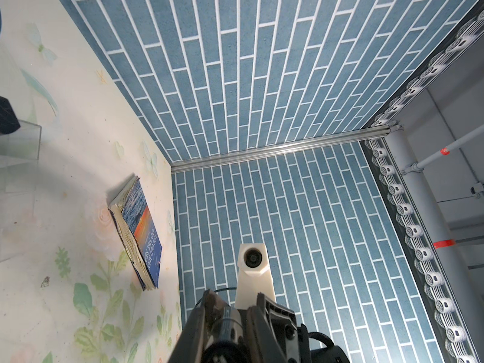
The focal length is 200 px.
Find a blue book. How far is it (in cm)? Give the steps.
Pixel: (140, 235)
Edges: (122, 189), (155, 289)
Size in pixels = sqrt((155 - 122)^2 + (289 - 189)^2) = 105 px
Actual size ≈ 22.6 cm
Distance = focal length * actual size / size in pixels = 200 * 22.6 / 105 = 43.0 cm
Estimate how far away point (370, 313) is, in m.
0.707
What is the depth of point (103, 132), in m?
0.389
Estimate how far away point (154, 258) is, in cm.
49.2
